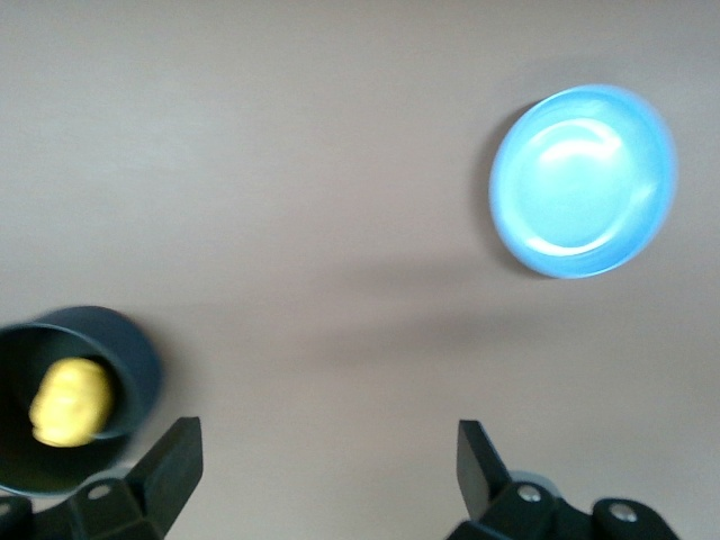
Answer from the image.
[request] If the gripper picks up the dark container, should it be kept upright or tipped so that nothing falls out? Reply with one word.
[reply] Upright
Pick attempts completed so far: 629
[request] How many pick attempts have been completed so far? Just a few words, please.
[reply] 629 pick attempts
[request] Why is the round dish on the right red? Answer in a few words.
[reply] It isn't red; it's blue.
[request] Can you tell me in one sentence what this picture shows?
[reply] Two black gripper fingers reach over a pale surface holding a shiny blue dish and a dark container with a yellow object inside.
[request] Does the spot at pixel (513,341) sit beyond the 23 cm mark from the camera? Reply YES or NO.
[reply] YES.
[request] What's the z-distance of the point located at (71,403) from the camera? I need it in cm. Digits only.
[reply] 40.5
